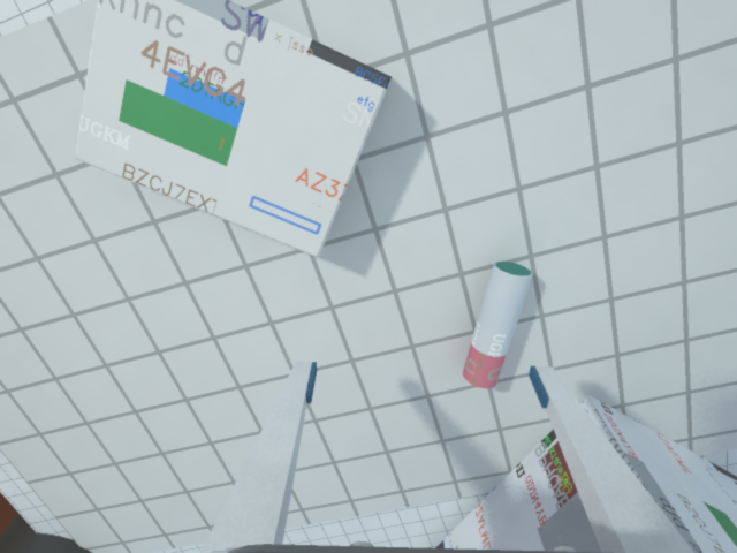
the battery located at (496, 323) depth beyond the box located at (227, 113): 32 mm
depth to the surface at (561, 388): 130 mm
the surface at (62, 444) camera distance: 220 mm
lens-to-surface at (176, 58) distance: 128 mm
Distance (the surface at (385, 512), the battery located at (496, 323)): 130 mm
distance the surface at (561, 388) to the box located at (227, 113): 129 mm
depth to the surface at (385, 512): 231 mm
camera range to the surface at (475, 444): 207 mm
